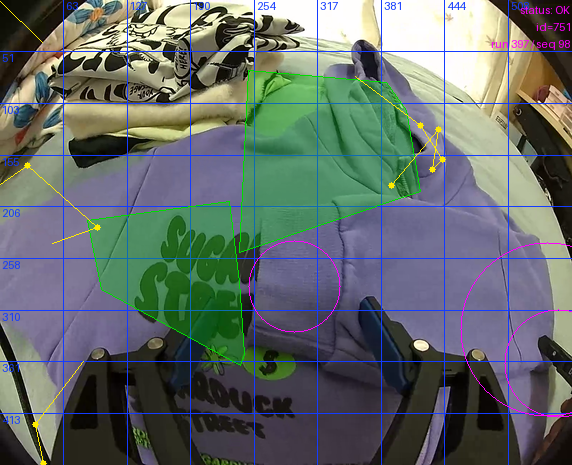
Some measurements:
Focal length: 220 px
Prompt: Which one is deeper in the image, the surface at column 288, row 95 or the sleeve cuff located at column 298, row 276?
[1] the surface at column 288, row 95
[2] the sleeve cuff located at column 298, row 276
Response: [1] the surface at column 288, row 95

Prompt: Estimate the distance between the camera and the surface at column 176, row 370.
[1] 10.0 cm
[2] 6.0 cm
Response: [2] 6.0 cm

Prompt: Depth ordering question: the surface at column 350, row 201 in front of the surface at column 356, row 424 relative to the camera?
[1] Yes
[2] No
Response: [2] No

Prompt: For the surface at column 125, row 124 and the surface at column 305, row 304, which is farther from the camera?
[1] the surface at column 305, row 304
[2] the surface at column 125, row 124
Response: [2] the surface at column 125, row 124

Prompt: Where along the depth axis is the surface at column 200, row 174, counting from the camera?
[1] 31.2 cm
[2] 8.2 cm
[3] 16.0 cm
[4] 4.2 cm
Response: [3] 16.0 cm

